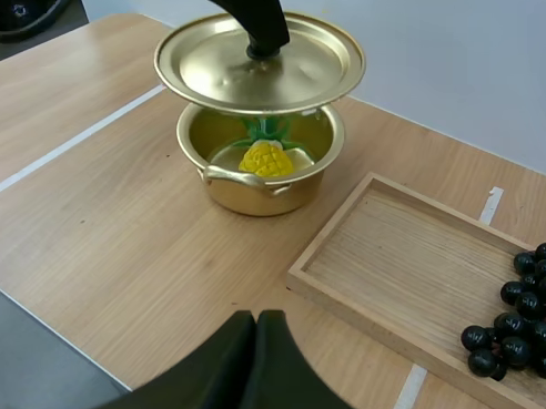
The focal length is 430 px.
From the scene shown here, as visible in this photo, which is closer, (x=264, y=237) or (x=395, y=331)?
(x=395, y=331)

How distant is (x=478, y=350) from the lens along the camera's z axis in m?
0.304

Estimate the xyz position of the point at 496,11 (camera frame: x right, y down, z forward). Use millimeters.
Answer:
(228, -197, 422)

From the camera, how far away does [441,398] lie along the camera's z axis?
319 mm

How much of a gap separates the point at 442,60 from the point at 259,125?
230 millimetres

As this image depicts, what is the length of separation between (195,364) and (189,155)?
332 mm

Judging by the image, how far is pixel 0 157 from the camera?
49.9cm

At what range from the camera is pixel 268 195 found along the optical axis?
391 mm

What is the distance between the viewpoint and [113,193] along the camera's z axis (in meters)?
0.464

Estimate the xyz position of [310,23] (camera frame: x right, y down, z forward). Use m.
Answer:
(0.034, -0.163, 0.389)

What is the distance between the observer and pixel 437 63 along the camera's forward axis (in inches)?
19.41

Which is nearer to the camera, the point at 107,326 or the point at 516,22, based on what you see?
the point at 107,326

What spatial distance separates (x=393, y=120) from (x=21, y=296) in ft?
1.498

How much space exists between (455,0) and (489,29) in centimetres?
4.7

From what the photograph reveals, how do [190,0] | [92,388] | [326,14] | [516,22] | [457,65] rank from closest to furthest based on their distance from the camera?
1. [516,22]
2. [457,65]
3. [326,14]
4. [190,0]
5. [92,388]

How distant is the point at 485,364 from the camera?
295 mm

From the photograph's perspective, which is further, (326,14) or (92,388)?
(92,388)

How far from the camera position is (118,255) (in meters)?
0.410

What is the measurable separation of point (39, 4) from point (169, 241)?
2.215 meters

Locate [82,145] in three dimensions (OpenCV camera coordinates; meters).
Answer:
(-0.219, -0.068, 0.515)

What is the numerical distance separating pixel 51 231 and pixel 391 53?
0.426m

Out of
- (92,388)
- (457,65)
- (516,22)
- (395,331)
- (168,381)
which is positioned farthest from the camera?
(92,388)

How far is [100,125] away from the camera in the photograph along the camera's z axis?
54.0cm
